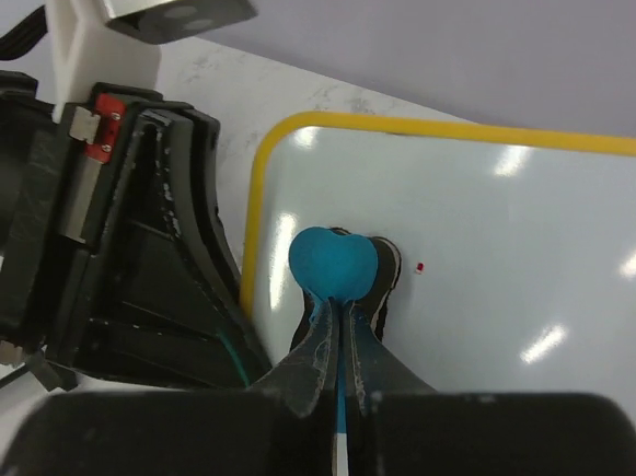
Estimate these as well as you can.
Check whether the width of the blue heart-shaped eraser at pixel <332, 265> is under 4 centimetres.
yes
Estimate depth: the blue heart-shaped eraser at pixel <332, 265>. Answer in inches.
5.5
